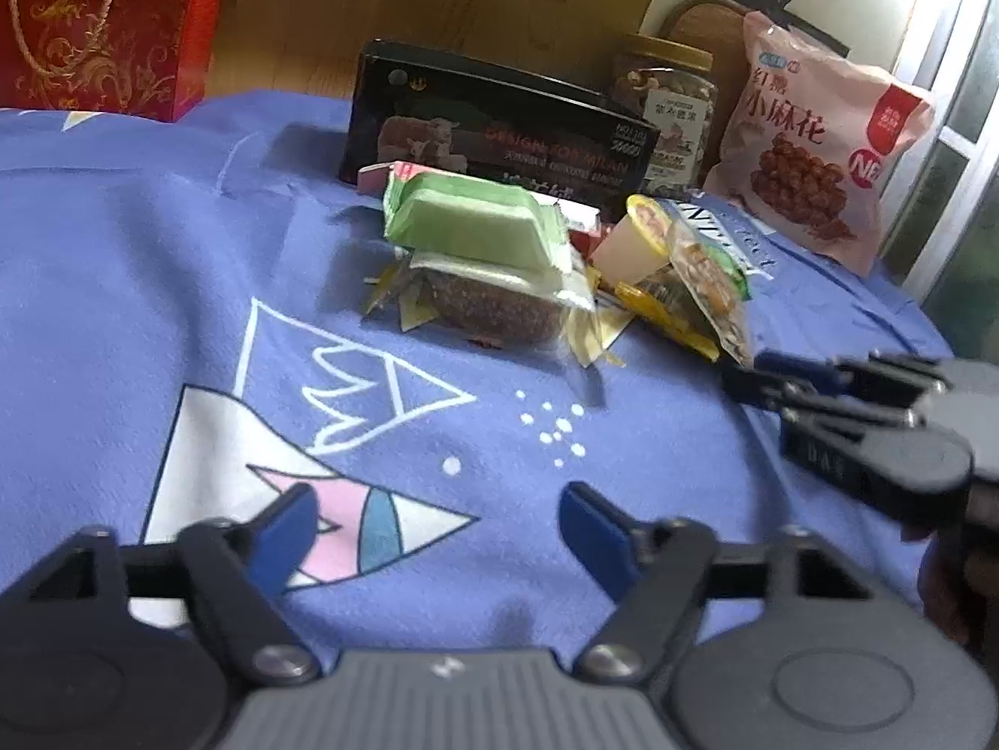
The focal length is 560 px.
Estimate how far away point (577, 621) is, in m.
0.153
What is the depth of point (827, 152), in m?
0.440
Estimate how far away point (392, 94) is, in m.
0.304
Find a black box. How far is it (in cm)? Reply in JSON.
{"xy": [452, 112], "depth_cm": 31.3}
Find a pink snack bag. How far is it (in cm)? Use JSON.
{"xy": [818, 129], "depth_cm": 43.8}
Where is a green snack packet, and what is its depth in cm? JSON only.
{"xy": [452, 214], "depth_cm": 22.4}
